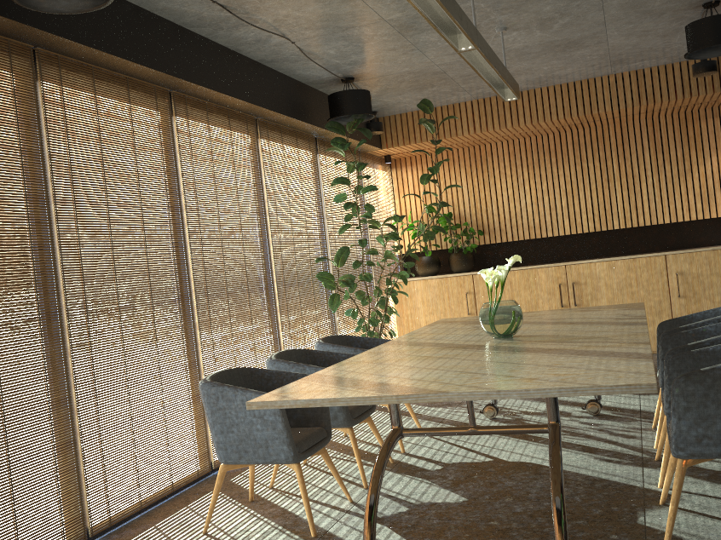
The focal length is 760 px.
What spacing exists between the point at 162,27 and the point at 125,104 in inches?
25.3

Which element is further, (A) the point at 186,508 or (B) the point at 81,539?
(A) the point at 186,508

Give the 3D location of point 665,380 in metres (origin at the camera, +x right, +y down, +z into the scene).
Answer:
(1.79, 0.65, 4.49)

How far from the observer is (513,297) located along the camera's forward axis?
1024cm

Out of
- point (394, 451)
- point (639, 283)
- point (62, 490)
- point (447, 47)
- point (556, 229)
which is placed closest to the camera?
point (62, 490)

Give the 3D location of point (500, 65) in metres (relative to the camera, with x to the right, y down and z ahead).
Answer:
(1.11, -1.62, 6.01)

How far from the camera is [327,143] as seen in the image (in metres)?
9.05

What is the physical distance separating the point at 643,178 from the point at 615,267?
4.45 ft

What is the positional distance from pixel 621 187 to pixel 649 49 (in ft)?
8.63

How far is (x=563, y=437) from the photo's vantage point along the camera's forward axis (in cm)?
597

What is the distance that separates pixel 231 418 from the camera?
4471 mm

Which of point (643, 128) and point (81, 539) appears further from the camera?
point (643, 128)

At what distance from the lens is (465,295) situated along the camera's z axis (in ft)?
34.0

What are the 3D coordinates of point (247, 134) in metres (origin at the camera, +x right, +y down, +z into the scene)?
(-1.07, -1.29, 7.13)

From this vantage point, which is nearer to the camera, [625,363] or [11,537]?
[625,363]

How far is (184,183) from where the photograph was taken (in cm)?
601

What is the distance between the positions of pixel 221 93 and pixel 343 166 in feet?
11.0

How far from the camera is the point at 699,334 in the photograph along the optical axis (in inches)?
195

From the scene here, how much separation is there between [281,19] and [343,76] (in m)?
2.00

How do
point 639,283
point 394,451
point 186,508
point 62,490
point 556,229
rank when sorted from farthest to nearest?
point 556,229
point 639,283
point 394,451
point 186,508
point 62,490

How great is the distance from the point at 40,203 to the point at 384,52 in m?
3.77

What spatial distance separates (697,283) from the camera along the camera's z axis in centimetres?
947

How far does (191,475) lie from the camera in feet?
18.7
